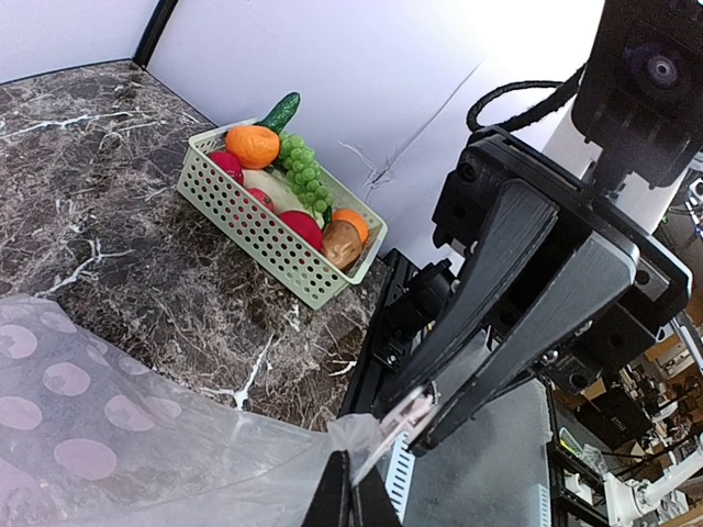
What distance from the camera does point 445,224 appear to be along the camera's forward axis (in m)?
0.155

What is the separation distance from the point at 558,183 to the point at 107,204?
469mm

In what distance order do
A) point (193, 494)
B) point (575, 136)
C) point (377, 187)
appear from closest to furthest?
1. point (575, 136)
2. point (193, 494)
3. point (377, 187)

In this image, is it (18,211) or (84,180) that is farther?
(84,180)

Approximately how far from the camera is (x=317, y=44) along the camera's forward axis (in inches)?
24.24

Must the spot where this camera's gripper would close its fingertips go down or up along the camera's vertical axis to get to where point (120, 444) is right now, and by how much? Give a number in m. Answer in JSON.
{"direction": "down", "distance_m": 0.098}

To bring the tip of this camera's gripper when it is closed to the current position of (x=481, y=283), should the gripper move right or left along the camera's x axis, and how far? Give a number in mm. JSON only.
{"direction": "right", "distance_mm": 35}

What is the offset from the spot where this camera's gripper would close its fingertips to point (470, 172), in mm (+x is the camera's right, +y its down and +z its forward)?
(44, -87, 35)

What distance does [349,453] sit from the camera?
0.087m

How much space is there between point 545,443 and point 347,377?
0.535m

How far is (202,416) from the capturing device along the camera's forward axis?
323 mm

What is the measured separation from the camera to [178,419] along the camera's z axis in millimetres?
306

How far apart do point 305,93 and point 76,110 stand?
16.44 inches

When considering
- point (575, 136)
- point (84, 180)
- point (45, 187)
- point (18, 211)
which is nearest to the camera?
point (575, 136)

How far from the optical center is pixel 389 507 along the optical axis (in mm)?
63

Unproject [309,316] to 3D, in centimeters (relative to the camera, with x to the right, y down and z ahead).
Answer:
(-4.4, 7.0, 50.6)

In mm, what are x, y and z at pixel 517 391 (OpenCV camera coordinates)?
(386, 277, 733)

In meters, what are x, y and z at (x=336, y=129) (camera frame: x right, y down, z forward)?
(-0.010, -0.261, 0.692)

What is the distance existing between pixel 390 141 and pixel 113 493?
0.674 meters

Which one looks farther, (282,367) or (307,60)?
(307,60)

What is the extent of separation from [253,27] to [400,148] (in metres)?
0.379

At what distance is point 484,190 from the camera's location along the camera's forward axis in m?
0.123

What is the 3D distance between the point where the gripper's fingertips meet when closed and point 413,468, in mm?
413

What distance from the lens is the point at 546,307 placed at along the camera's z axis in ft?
0.294

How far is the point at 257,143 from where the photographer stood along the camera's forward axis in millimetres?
507

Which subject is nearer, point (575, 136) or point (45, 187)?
point (575, 136)
